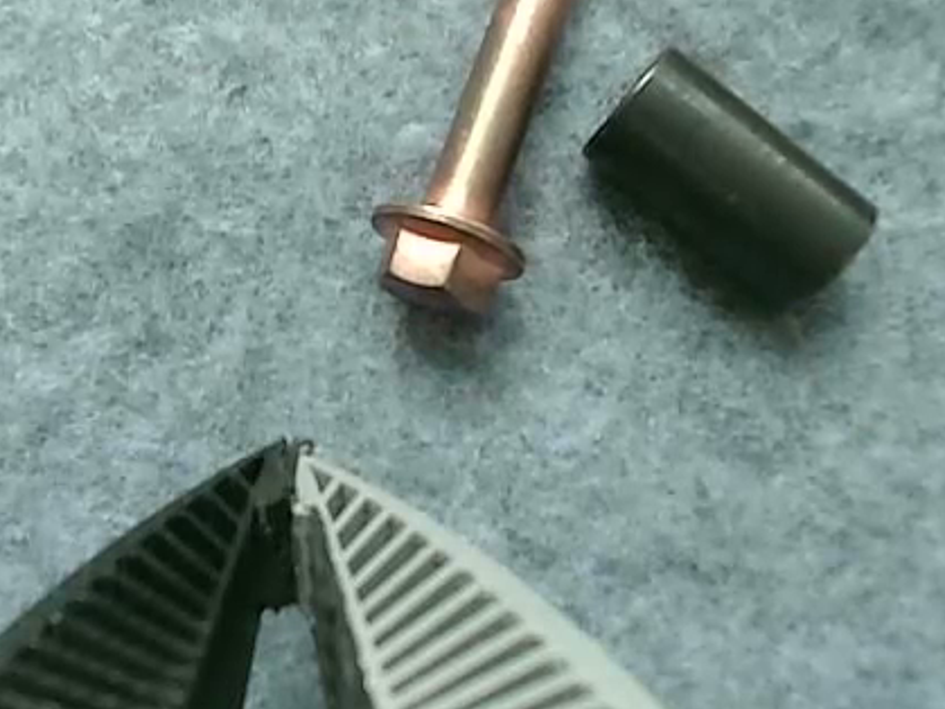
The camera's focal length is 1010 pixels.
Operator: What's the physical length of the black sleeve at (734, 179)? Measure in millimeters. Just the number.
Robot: 34
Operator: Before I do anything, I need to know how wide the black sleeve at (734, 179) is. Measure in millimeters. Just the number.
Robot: 18
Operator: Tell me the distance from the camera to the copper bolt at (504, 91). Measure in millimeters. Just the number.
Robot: 134
